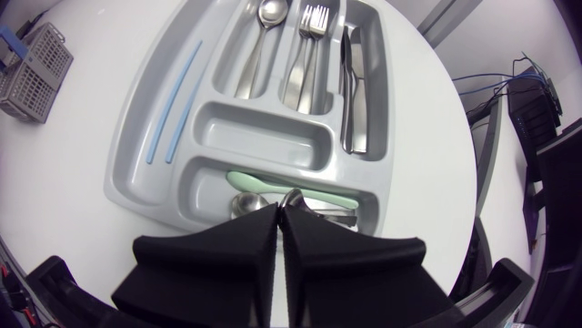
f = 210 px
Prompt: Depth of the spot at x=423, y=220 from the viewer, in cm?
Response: 22.6 cm.

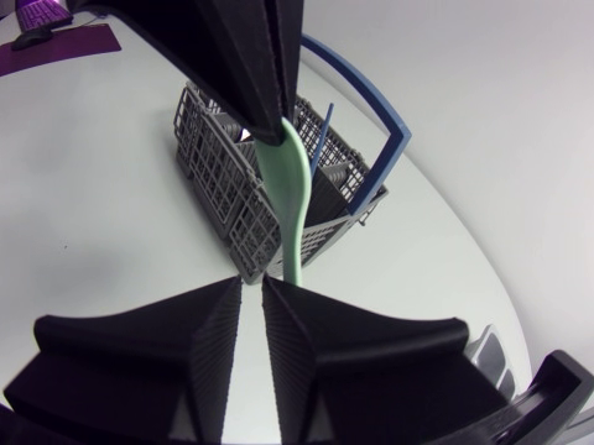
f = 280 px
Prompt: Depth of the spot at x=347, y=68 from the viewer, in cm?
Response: 20.6 cm.

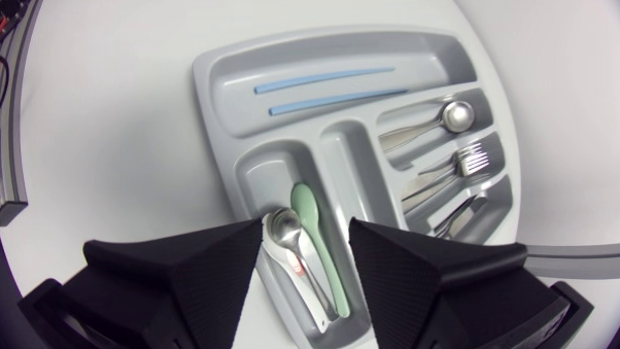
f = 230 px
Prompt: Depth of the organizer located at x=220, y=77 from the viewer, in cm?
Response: 18.1 cm.

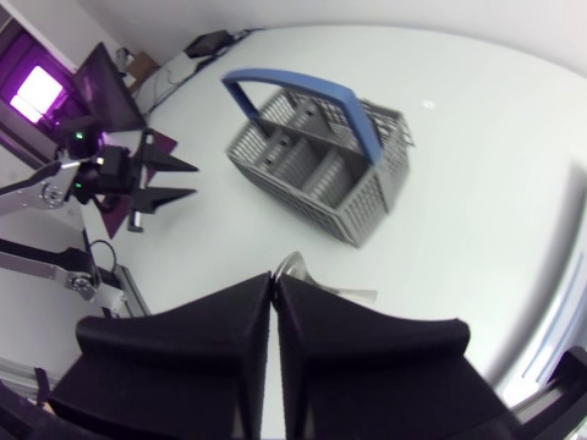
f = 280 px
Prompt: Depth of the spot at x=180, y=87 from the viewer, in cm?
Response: 94.8 cm.

